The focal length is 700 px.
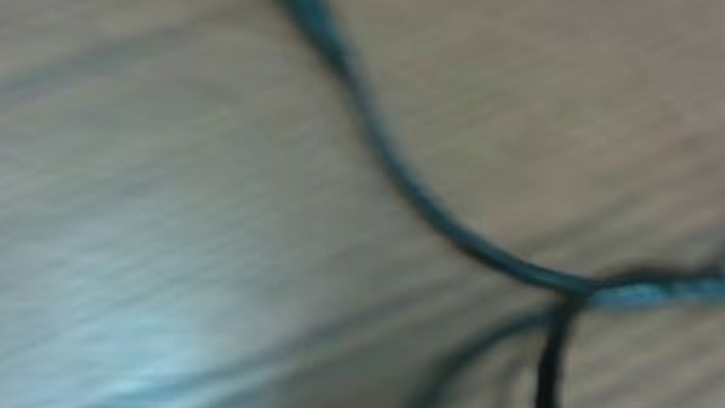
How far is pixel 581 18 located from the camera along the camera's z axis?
20.6cm

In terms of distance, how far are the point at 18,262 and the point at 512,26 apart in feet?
0.47

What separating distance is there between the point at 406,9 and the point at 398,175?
0.05 meters

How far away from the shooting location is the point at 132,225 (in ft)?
0.54

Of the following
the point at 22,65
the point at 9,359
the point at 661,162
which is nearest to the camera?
the point at 9,359

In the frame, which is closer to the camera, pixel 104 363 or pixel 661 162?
pixel 104 363

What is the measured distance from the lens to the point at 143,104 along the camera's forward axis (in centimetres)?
17.4

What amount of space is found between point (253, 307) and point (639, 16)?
137 millimetres

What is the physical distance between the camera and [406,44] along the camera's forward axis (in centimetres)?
19.3

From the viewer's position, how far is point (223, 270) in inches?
6.50

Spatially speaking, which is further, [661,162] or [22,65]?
[661,162]

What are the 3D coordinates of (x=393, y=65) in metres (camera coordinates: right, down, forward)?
(0.008, -0.036, 0.190)

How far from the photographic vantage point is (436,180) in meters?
0.18

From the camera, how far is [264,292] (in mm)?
165

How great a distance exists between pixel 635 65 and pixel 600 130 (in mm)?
23

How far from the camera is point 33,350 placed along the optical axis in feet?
0.50

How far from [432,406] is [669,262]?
75 millimetres

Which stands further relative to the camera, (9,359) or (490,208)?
(490,208)

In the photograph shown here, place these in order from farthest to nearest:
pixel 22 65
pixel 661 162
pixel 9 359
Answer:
1. pixel 661 162
2. pixel 22 65
3. pixel 9 359

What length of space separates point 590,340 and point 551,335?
0.01 meters

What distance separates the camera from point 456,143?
0.612 ft

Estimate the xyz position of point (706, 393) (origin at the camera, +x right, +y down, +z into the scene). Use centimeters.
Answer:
(8.6, 4.8, 17.8)

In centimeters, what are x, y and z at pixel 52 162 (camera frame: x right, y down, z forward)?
(-7.5, -1.0, 16.6)
